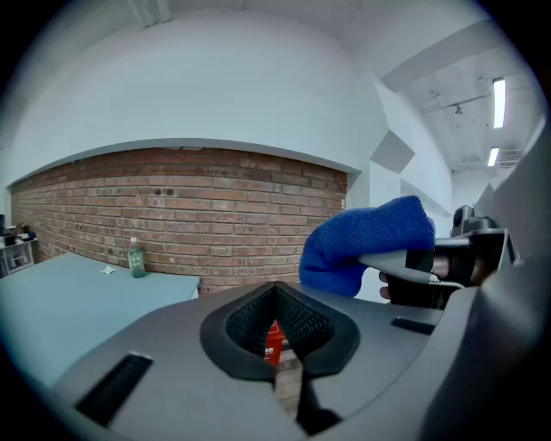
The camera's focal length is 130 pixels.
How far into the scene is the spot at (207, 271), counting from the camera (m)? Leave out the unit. 0.636
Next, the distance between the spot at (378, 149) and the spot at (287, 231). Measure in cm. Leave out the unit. 77.5
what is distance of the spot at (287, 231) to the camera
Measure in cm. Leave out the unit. 74.9
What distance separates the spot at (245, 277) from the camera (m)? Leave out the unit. 0.700
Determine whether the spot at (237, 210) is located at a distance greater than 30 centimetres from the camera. yes
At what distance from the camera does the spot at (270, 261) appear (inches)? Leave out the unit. 28.9
